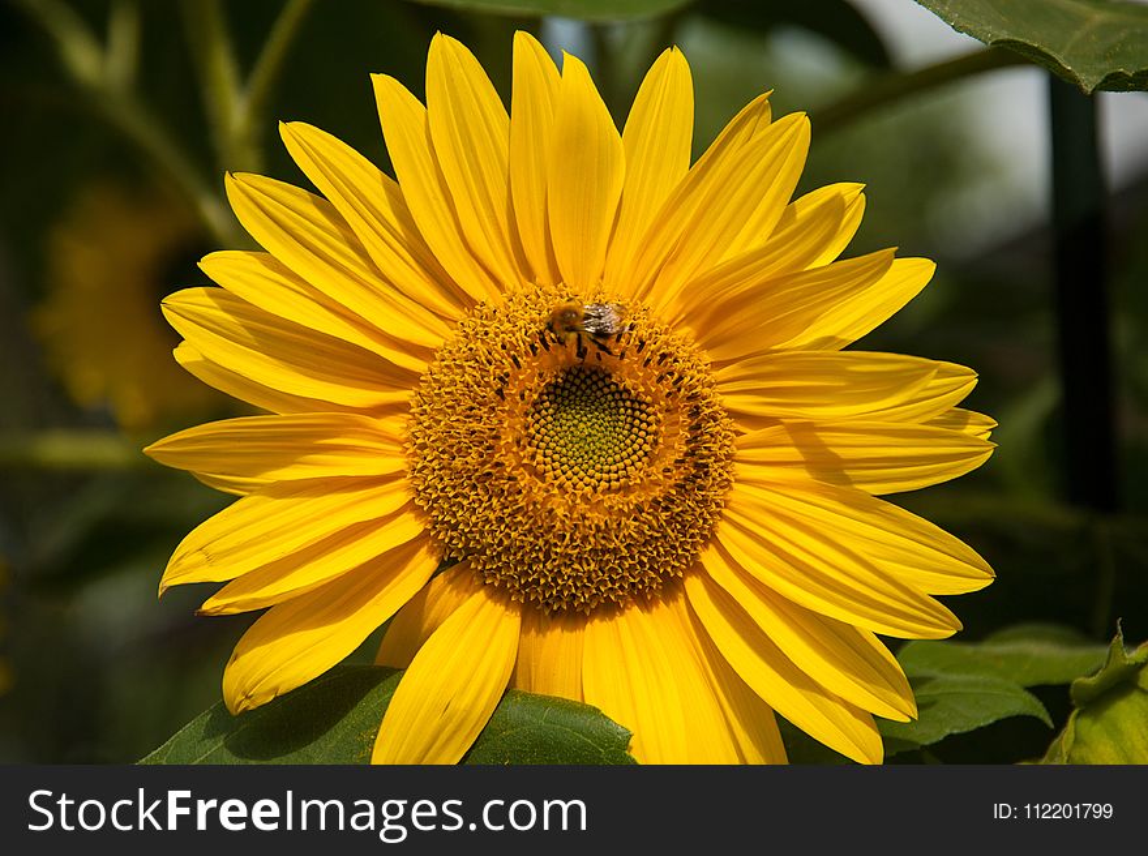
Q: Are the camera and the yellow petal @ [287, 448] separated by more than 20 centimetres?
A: Yes
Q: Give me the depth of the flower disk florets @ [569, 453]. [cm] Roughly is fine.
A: Its depth is about 36 centimetres.
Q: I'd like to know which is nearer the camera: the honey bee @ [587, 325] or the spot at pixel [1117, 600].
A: The honey bee @ [587, 325] is nearer the lens.
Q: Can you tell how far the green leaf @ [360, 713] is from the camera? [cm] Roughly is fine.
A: 34 centimetres, roughly.
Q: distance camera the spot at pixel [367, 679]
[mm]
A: About 341 millimetres from the camera.
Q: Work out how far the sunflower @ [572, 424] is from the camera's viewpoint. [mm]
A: About 359 millimetres from the camera.
